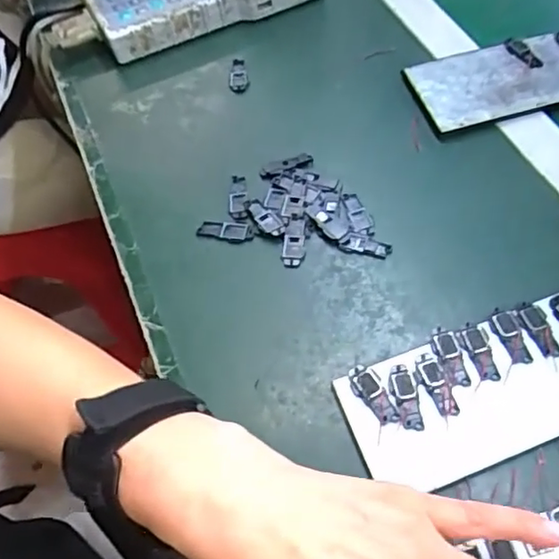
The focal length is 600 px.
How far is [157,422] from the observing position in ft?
0.880

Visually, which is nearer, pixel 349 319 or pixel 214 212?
pixel 349 319

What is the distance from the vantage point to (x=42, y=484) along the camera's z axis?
506 millimetres

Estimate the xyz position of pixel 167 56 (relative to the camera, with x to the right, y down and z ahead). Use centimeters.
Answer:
(-9.6, -19.5, 54.9)

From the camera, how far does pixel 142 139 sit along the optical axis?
1.649 feet

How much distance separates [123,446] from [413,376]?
16.8 centimetres

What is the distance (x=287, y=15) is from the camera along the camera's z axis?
0.561m

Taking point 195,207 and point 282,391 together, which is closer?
point 282,391

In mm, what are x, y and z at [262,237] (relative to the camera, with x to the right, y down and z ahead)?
(-11, -29, 423)

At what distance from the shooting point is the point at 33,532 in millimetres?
410

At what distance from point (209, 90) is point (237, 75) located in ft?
0.092

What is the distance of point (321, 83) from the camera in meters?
0.513

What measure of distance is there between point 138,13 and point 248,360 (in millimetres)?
331

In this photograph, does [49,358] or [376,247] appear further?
[376,247]

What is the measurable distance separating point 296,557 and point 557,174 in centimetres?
33.3

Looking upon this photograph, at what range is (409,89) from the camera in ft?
1.610

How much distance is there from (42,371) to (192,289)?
0.122 m

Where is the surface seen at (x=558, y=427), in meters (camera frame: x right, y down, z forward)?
(0.156, 0.083, 0.319)

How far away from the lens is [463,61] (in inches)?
19.09

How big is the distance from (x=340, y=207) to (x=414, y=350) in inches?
4.90

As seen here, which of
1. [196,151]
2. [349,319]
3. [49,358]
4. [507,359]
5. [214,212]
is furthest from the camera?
[196,151]

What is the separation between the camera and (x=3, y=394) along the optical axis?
29.8cm

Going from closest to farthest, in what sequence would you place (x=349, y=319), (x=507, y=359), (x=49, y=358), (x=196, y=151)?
(x=49, y=358), (x=507, y=359), (x=349, y=319), (x=196, y=151)
